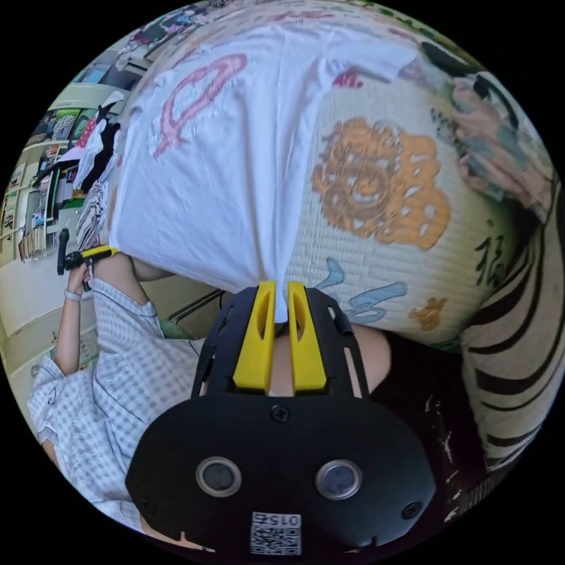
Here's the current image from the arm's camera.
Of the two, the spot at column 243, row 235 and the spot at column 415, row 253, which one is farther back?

the spot at column 243, row 235

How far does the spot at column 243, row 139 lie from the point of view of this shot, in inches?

about 7.3 in

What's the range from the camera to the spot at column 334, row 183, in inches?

about 7.0 in

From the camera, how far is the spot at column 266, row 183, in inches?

about 8.0 in

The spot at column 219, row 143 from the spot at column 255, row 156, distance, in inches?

about 2.9 in

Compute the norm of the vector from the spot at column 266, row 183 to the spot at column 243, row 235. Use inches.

about 3.3 in

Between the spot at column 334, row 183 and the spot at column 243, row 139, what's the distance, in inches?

about 6.0 in

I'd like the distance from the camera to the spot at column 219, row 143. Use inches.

about 7.6 in

